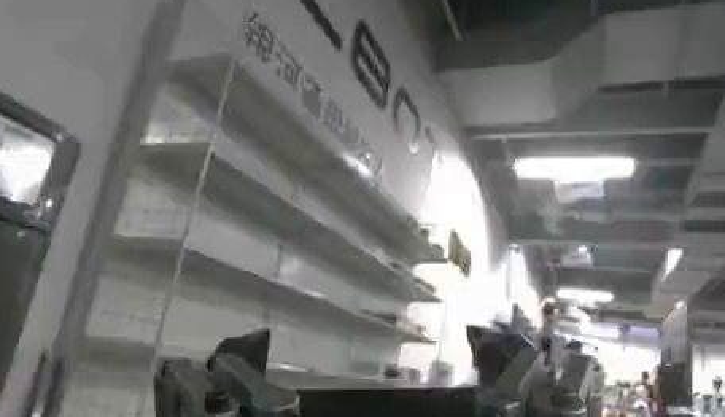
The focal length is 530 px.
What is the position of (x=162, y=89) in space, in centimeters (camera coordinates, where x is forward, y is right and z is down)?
(189.3, -72.3, -42.9)

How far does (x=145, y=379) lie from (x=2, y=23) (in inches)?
44.79

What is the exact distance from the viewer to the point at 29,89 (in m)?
1.529

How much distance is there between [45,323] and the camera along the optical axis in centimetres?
153.4

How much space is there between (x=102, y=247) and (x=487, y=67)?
4.697 metres

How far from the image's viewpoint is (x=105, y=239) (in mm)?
1656

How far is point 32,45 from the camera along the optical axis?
5.067 ft

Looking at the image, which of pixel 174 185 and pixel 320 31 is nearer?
pixel 174 185

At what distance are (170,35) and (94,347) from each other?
1142 millimetres

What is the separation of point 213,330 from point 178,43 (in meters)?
1.169

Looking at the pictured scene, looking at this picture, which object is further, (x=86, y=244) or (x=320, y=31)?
(x=320, y=31)

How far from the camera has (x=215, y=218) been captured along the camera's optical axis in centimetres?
228.0

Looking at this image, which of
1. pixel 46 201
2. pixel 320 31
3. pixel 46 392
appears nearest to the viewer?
pixel 46 201

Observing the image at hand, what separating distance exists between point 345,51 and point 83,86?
210.4 centimetres

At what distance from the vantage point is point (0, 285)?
56.0cm

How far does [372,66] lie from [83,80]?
2558 mm

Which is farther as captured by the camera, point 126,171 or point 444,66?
point 444,66

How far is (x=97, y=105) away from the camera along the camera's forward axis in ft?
5.732

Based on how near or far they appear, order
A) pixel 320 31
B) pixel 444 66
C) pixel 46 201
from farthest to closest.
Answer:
pixel 444 66
pixel 320 31
pixel 46 201

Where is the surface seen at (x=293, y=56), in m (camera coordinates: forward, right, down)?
(2.925, -0.384, -0.840)

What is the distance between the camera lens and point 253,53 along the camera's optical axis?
2582mm

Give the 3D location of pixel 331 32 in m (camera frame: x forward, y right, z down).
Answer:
(3.359, -0.198, -1.114)

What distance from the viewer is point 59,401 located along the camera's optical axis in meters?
1.478
